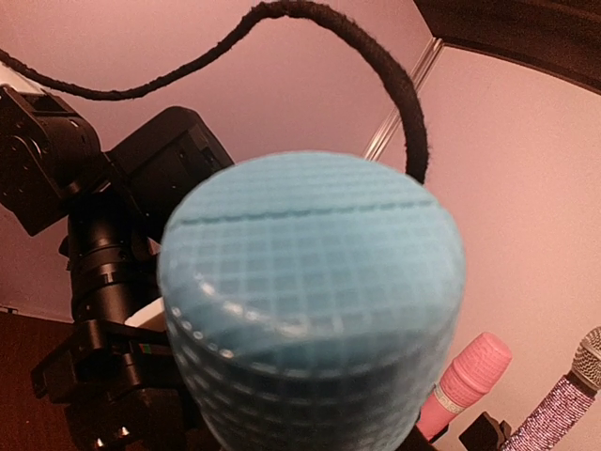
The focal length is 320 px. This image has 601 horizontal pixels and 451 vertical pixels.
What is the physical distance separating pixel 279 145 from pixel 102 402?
1.891ft

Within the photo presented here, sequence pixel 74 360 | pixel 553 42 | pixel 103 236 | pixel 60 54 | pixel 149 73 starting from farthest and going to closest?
pixel 553 42 → pixel 149 73 → pixel 60 54 → pixel 103 236 → pixel 74 360

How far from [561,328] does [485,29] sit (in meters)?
1.923

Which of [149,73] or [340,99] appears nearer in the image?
[149,73]

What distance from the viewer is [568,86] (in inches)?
19.39

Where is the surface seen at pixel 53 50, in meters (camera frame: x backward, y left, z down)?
(-0.302, 0.353, -0.242)

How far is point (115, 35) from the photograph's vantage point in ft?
1.145

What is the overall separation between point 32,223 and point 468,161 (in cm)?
72.7

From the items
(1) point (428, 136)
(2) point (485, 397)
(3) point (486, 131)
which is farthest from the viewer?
(1) point (428, 136)

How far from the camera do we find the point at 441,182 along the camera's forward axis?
664mm

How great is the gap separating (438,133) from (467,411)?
2.402ft

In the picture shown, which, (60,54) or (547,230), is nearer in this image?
(60,54)

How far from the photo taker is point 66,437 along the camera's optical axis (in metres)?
0.268

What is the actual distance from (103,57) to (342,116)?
1.628 ft

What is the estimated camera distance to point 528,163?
1.772 feet

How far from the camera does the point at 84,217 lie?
0.158 metres

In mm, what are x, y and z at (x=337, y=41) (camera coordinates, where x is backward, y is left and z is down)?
(-574, -66, -369)

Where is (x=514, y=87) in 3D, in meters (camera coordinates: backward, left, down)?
(-0.581, -0.483, -0.313)

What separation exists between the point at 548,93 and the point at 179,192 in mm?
761

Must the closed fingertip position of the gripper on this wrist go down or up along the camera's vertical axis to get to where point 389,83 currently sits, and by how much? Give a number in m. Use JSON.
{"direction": "up", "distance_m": 0.094}

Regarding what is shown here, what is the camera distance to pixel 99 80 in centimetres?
36.9

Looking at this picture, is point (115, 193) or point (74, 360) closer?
point (74, 360)

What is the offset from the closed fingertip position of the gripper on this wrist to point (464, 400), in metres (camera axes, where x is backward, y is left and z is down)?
(-0.119, -0.129, 0.091)

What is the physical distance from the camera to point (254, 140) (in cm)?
58.6

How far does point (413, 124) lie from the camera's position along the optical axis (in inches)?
3.22

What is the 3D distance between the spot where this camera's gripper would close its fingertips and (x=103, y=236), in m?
0.138

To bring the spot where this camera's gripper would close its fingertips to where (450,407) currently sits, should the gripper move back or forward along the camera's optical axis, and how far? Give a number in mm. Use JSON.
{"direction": "back", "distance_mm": 23}
